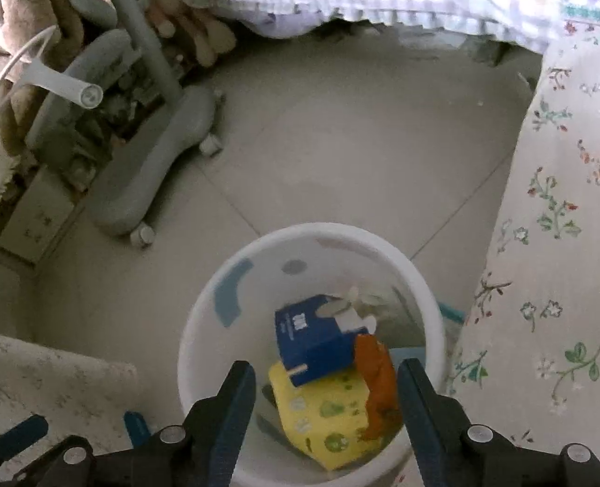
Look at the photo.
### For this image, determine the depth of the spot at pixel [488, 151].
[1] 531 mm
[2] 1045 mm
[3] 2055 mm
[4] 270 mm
[1] 531 mm

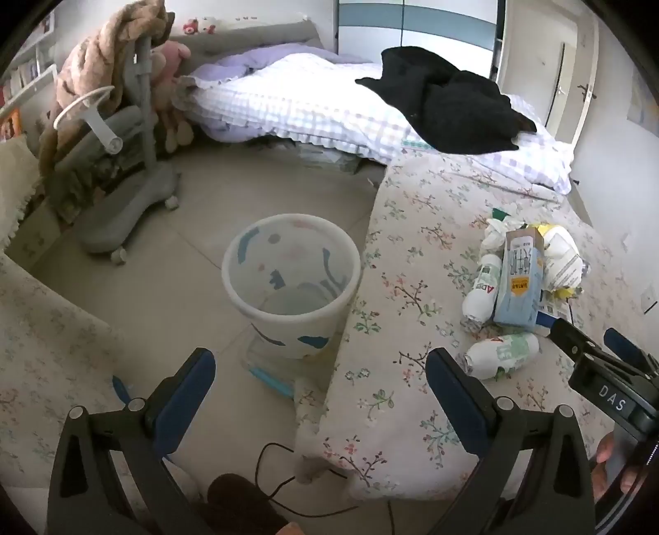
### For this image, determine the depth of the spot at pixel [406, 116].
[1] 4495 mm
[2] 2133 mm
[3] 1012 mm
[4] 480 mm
[4] 480 mm

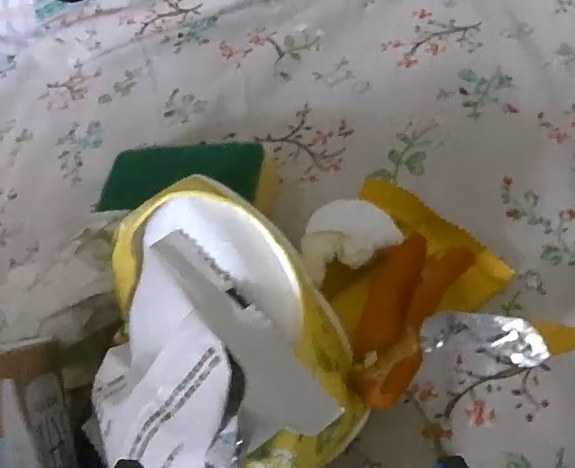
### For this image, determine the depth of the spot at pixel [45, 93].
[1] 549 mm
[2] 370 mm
[2] 370 mm

